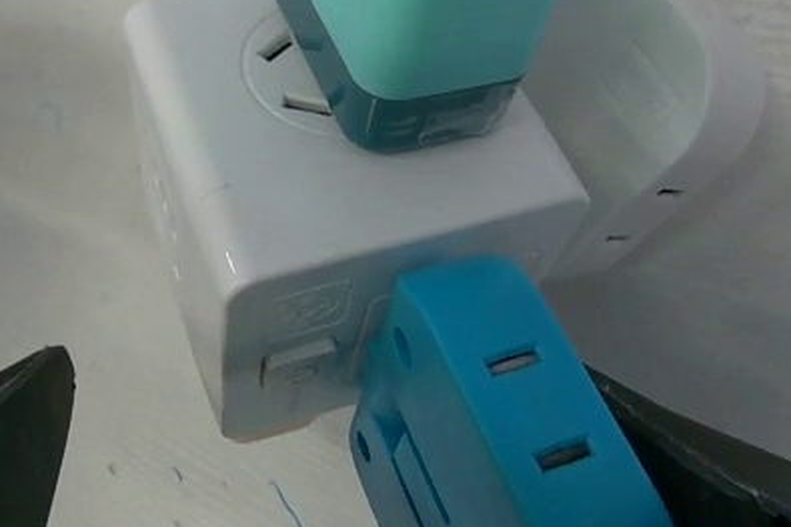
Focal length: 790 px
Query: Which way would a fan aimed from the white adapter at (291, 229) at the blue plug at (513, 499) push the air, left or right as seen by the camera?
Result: Right
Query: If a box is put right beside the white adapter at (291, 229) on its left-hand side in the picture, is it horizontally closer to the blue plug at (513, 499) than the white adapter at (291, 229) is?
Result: No
